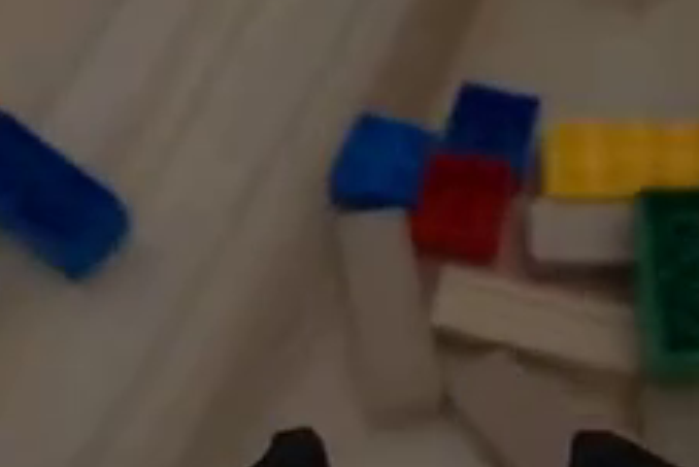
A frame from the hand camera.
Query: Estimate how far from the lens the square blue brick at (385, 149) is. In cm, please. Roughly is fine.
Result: about 37 cm
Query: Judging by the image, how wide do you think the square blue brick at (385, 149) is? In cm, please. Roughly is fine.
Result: about 3 cm
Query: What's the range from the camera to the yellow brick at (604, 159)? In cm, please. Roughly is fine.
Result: about 37 cm
